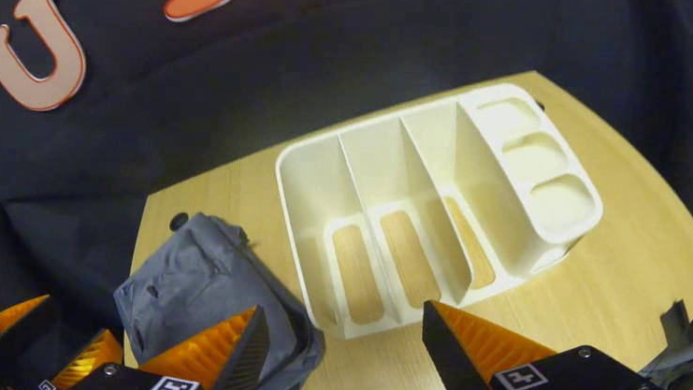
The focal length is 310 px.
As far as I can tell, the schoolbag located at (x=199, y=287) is 402 mm from the camera.
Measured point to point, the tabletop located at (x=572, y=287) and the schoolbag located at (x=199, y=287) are 546 mm apart.
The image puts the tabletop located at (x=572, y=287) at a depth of 305 mm.
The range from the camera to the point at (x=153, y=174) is 623 mm.
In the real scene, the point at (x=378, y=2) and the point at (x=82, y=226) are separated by 1016 mm, point to point.
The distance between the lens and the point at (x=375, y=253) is 439 mm.
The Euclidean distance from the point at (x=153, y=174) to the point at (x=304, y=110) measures 410 mm.
